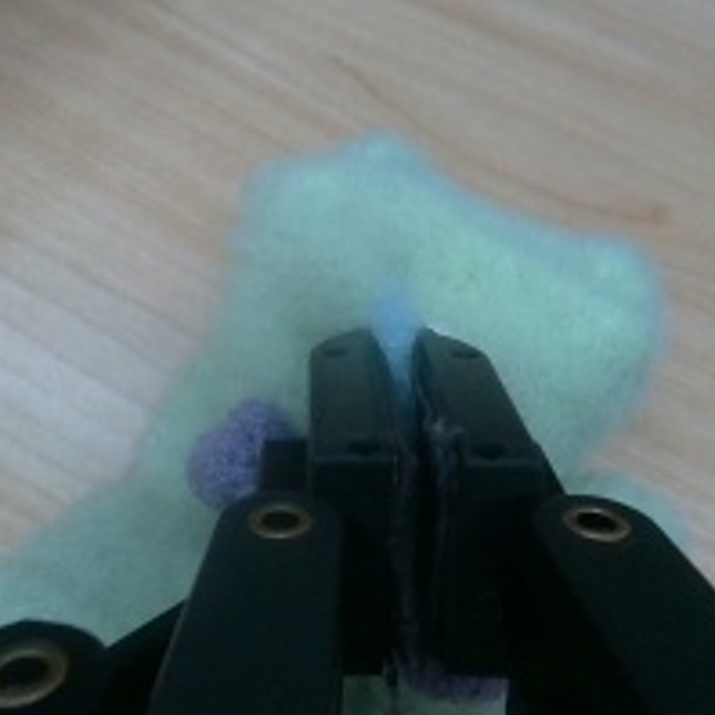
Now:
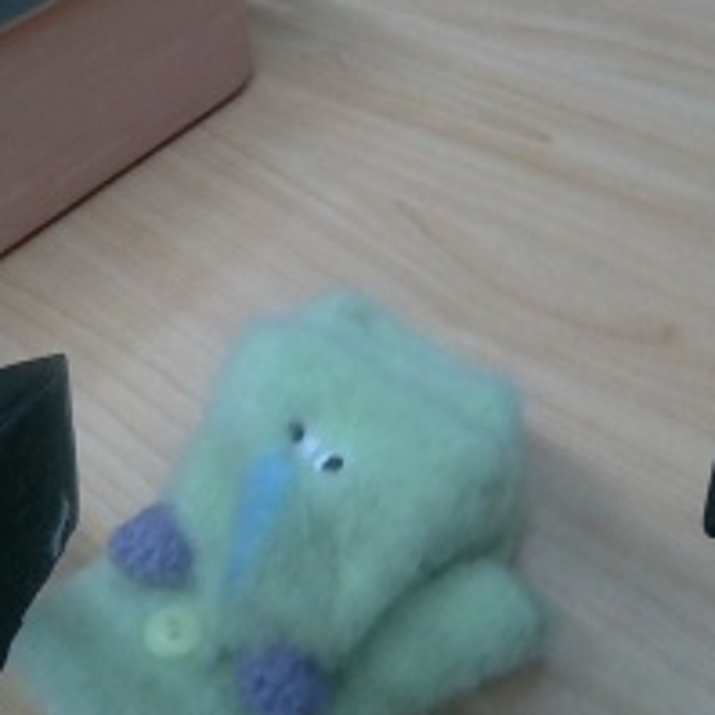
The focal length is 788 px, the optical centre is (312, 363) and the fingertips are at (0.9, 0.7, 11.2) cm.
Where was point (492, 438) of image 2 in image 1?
[647, 317]
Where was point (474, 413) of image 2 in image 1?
[611, 284]
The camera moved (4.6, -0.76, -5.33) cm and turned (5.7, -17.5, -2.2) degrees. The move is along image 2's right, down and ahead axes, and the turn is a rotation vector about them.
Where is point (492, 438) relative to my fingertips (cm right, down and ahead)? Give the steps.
Match in image 1: (647, 317)
Lens distortion: small
Corrected for the turn = (647, 317) rotated by (-5.7, 17.5, 2.2) degrees = (986, 416)
Disparity in x = 986 - 492 = 494 px
Pixels from centre = 986 - 312 = 674 px
Depth = (focal length × move right - pixels from centre × move ahead) / disparity = (788 × 4.6 - 674 × (-5.33)) / 494 = (3624.8 - (-3592.42)) / 494 = 7217.22 / 494 = 14.6 cm
Right of the camera = (x - centre x) × depth / focal length = (492 - 312) × 14.6 / 788 = 3.3 cm
Down from the camera = (y - centre y) × depth / focal length = (438 - 363) × 14.6 / 788 = 1.4 cm
Offset = (right, down, depth) - fingertips = (3.3, 1.4, 14.6) - (0.9, 0.7, 11.2) = (2.4, 0.7, 3.4) cm
Would closing now pinch that exact spot? no
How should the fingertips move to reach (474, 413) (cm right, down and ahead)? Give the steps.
Match in image 1: (611, 284)
Lens distortion: small
Corrected for the turn = (611, 284) rotated by (-5.7, 17.5, 2.2) degrees = (933, 375)
Disparity in x = 933 - 474 = 459 px
Pixels from centre = 933 - 312 = 621 px
Depth = (focal length × move right - pixels from centre × move ahead) / disparity = (788 × 4.6 - 621 × (-5.33)) / 459 = (3624.8 - (-3309.93)) / 459 = 6934.73 / 459 = 15.1 cm
Right of the camera = (x - centre x) × depth / focal length = (474 - 312) × 15.1 / 788 = 3.1 cm
Down from the camera = (y - centre y) × depth / focal length = (413 - 363) × 15.1 / 788 = 1.0 cm
Offset = (right, down, depth) - fingertips = (3.1, 1.0, 15.1) - (0.9, 0.7, 11.2) = (2.2, 0.3, 3.9) cm
Would closing now pinch that exact spot? no
